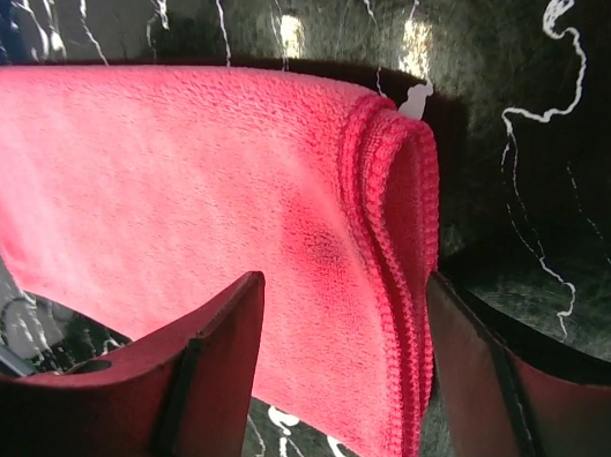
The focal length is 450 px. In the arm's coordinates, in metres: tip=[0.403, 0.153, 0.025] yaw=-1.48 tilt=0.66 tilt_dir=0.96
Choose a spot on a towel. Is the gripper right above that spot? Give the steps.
Towel: pixel (135, 186)
Spot straight below the gripper: (344, 281)
Error right in the picture ~ -0.105 m
Error up in the picture ~ 0.013 m
Picture right, in the arm's axes = (cos(yaw), sin(yaw)) = (cos(-1.48), sin(-1.48)) = (0.091, -0.996)
Picture up, in the arm's axes = (-sin(yaw), cos(yaw)) = (0.996, 0.091)
Move = error right * picture right + error up * picture up = -0.105 * (0.091, -0.996) + 0.013 * (0.996, 0.091) = (0.003, 0.106) m
New position = tip + move = (0.403, 0.153) + (0.003, 0.106) = (0.406, 0.259) m
Distance to move = sqrt(0.003**2 + 0.106**2) = 0.106 m
Lined up (within 0.02 m)? 0.106 >= 0.02, so no
